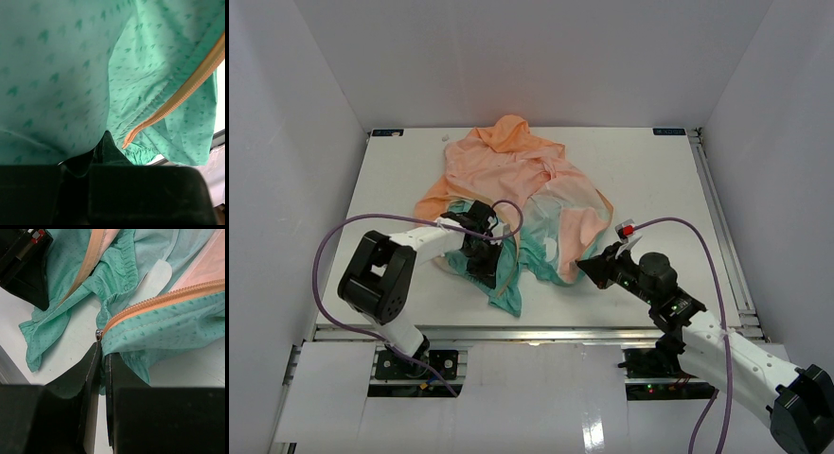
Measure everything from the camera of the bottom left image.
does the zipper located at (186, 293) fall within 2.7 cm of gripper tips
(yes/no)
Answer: no
